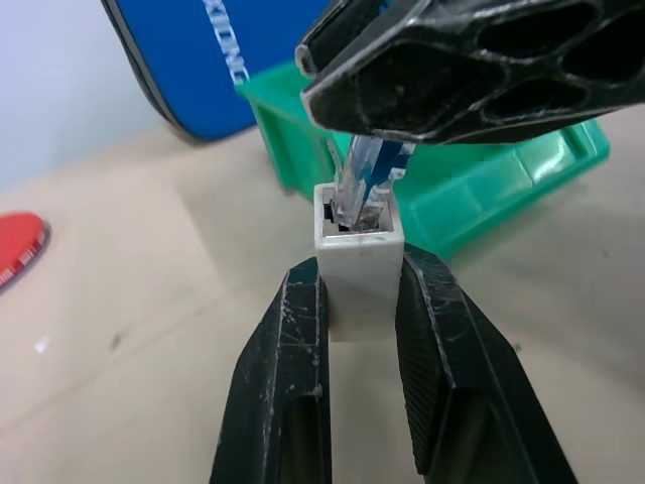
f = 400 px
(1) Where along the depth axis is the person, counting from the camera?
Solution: No person in this image.
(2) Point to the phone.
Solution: No phone visible.
(3) For this image, determine the depth of the point at (286, 312).
Solution: 7cm.
